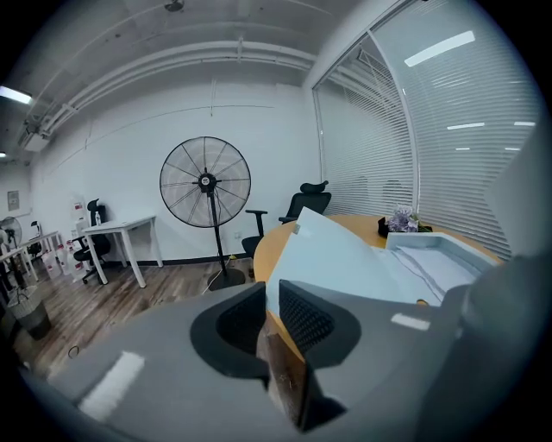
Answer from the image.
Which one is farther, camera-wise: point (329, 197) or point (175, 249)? Between point (329, 197) and point (175, 249), the one lying at greater depth is point (175, 249).
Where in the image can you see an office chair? (307, 202)
